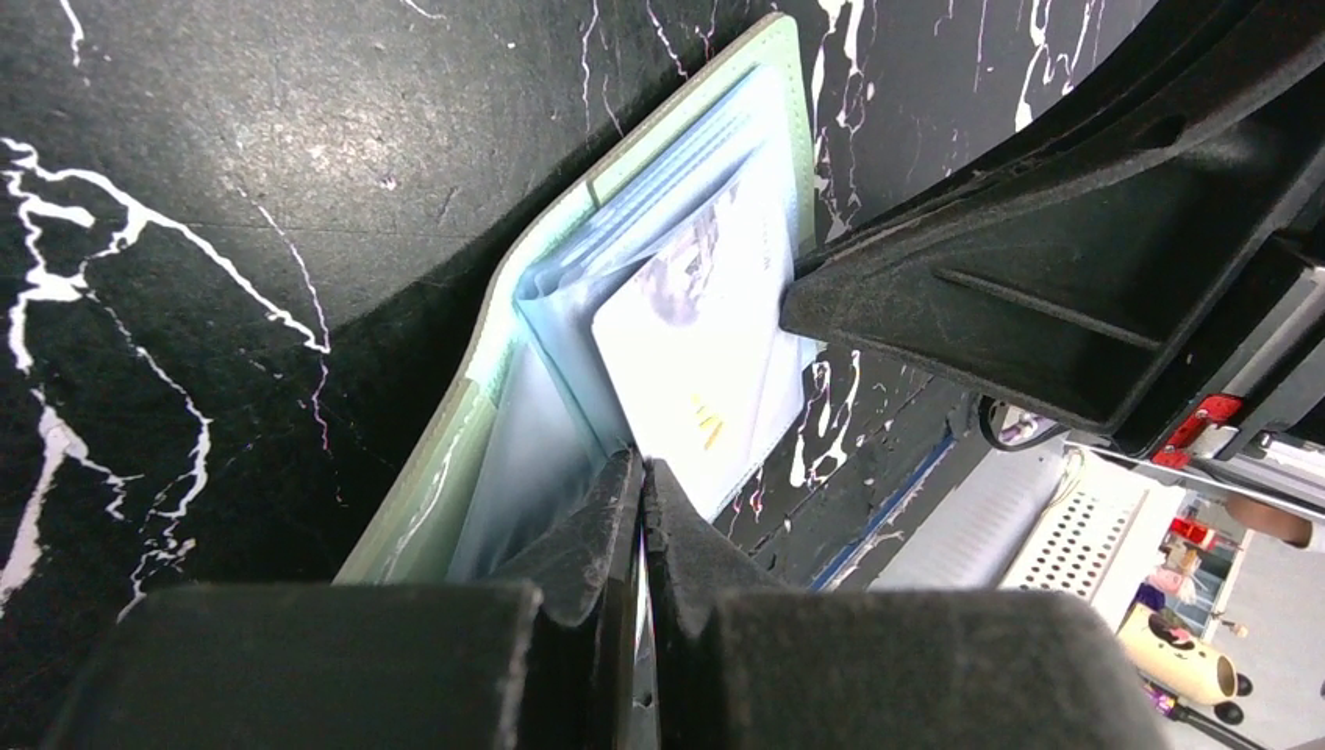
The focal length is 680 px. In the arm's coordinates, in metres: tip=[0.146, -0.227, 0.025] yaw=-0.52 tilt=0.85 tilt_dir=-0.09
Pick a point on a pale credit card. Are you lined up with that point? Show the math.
Pale credit card: at (703, 352)
Spot straight below the gripper: (603, 439)
Offset right in the image ≈ 0.018 m
Offset up in the image ≈ 0.022 m
Image right, in the arm's axes = (cos(yaw), sin(yaw)) = (cos(-0.52), sin(-0.52)) = (0.868, -0.497)
Image up, in the arm's axes = (-sin(yaw), cos(yaw)) = (0.497, 0.868)
Move = offset right × image right + offset up × image up = 0.018 × (0.868, -0.497) + 0.022 × (0.497, 0.868) = (0.027, 0.010) m
New position = tip + move = (0.146, -0.227) + (0.027, 0.010) = (0.173, -0.217) m
Distance to move = √(0.027² + 0.010²) = 0.029 m
Lined up (within 0.02 m)? 0.029 ≥ 0.02, so no
